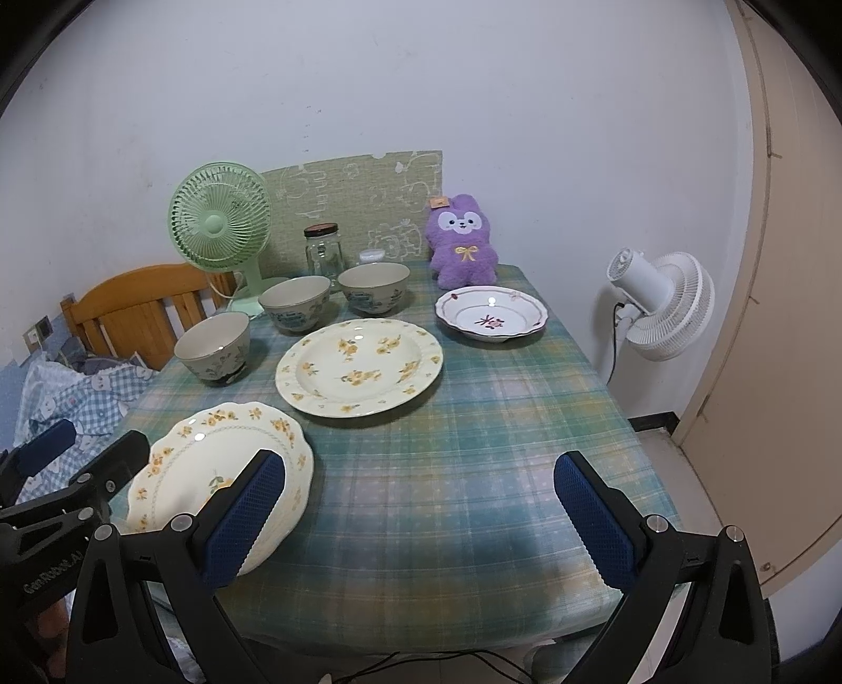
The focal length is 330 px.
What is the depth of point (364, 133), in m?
0.584
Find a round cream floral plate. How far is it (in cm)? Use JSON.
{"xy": [359, 366], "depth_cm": 42.9}
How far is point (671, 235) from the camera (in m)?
0.694
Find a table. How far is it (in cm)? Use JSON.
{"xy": [474, 448], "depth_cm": 31.5}
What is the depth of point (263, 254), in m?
0.736
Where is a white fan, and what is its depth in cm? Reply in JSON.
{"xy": [658, 303], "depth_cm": 59.8}
